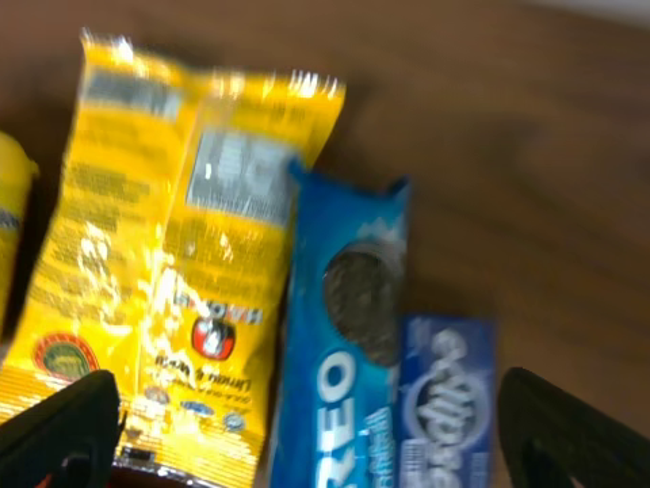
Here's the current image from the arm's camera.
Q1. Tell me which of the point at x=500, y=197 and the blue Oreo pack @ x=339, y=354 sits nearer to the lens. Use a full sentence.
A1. Of the two, the point at x=500, y=197 and the blue Oreo pack @ x=339, y=354, the one nearest the camera is the blue Oreo pack @ x=339, y=354.

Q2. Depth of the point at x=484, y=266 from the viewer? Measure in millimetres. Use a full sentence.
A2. The camera is separated from the point at x=484, y=266 by 203 millimetres.

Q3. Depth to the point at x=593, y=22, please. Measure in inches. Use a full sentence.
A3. The point at x=593, y=22 lies at roughly 8.6 inches from the camera.

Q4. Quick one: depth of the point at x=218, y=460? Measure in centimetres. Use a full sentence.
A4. The camera is separated from the point at x=218, y=460 by 18.1 centimetres.

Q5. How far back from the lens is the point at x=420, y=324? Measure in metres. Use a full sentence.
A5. The distance from the camera to the point at x=420, y=324 is 0.178 metres.

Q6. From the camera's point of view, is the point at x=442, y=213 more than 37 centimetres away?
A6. no

